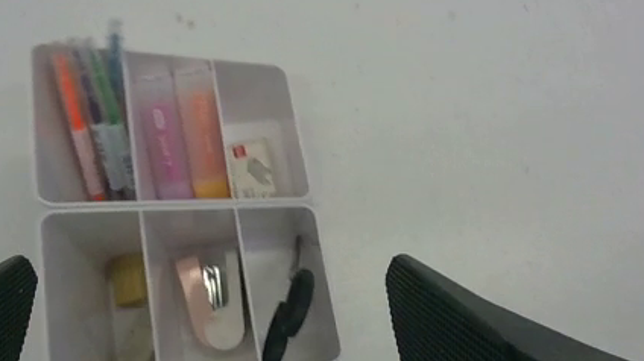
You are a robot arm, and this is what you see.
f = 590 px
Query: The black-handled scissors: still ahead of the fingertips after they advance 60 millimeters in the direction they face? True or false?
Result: true
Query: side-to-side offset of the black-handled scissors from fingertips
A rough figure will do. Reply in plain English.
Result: The arm's lateral step to align the jaws with the black-handled scissors is 37 millimeters to the right.
